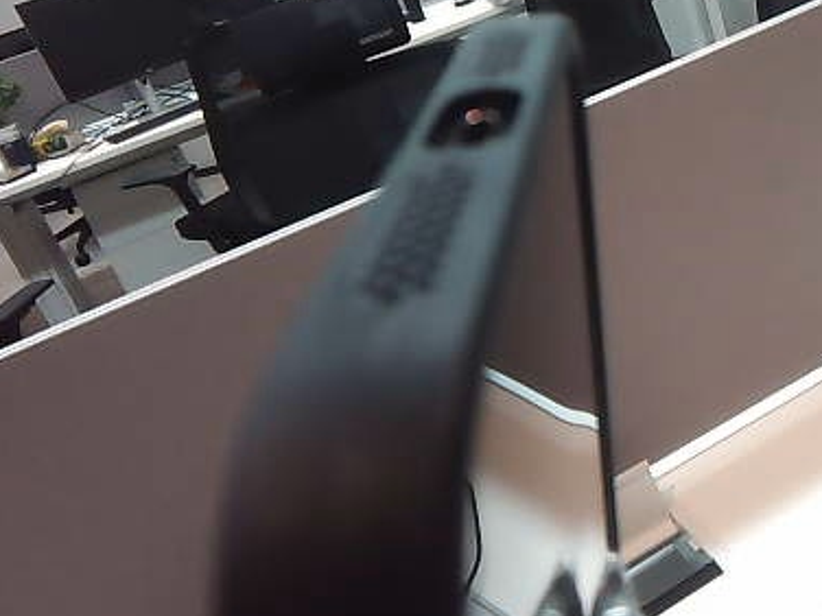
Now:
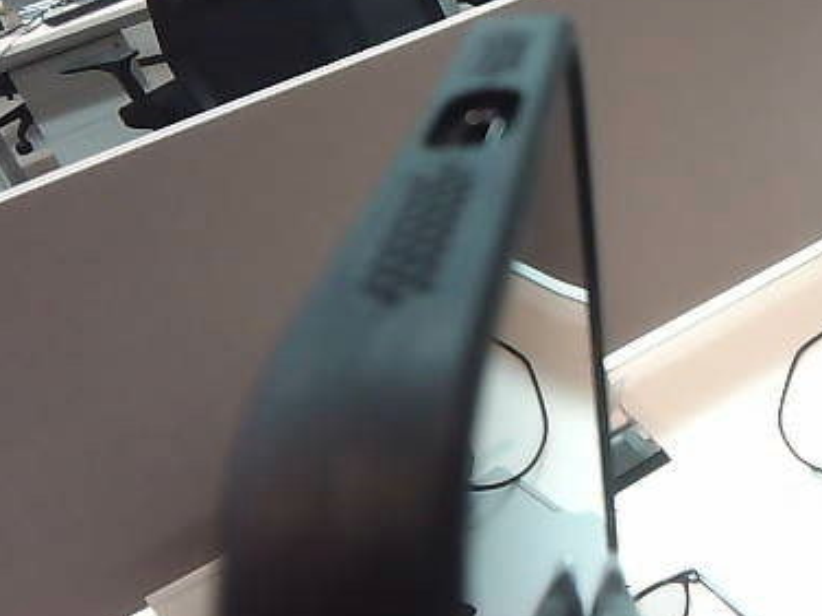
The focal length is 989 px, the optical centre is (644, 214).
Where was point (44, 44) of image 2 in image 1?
[106, 160]
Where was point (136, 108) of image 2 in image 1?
[192, 219]
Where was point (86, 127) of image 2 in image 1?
[143, 239]
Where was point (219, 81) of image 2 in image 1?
[277, 200]
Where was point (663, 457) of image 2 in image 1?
[715, 569]
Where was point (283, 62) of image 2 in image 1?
[338, 176]
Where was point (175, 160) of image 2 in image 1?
[237, 283]
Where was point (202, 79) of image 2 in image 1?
[258, 193]
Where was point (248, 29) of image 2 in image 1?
[301, 143]
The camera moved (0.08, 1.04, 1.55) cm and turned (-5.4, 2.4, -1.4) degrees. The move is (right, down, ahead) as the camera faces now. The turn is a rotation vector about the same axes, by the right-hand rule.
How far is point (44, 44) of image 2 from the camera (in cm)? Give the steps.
Same point in image 1: (106, 160)
Lens distortion: small
Corrected for the turn = (106, 160) rotated by (5.4, -2.4, 1.4) degrees = (48, 49)
Parallax in y = 49 - 44 = 5 px, too small to triangulate
Depth by eye ~ 330.3 cm
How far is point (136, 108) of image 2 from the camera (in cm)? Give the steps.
Same point in image 1: (192, 219)
Lens distortion: small
Corrected for the turn = (192, 219) rotated by (5.4, -2.4, 1.4) degrees = (140, 113)
Parallax in y = 113 - 108 = 5 px, too small to triangulate
Depth by eye ~ 312.7 cm
